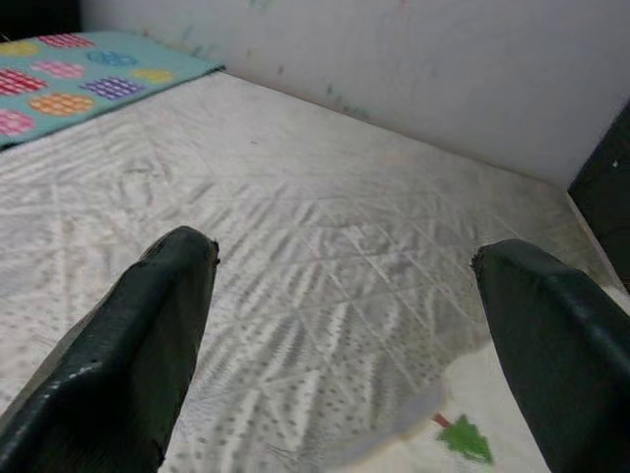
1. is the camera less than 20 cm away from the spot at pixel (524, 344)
yes
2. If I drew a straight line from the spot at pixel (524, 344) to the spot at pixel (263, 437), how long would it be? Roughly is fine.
approx. 40 cm
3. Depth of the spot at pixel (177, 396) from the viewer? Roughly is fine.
approx. 8 cm
